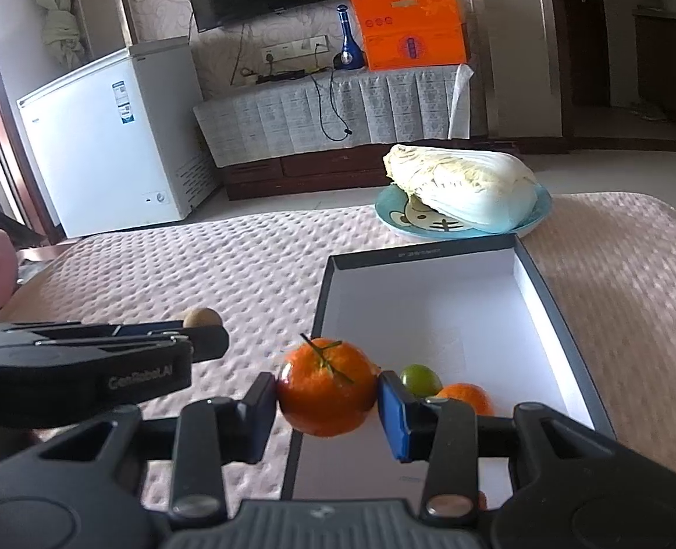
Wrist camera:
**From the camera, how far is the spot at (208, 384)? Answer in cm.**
34 centimetres

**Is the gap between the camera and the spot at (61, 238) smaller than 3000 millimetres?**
yes

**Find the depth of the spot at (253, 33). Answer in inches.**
77 inches

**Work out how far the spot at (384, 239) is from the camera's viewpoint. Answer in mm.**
490 millimetres

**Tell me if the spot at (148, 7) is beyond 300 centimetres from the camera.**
no

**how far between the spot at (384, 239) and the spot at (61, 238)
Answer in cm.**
238 centimetres

